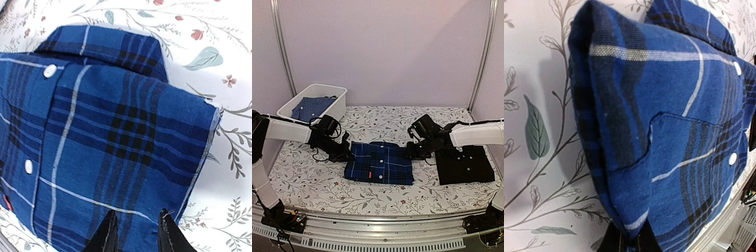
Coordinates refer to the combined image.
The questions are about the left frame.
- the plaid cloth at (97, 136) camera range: 13.1 cm
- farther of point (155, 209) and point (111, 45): point (111, 45)
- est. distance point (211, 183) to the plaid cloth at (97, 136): 9.7 cm
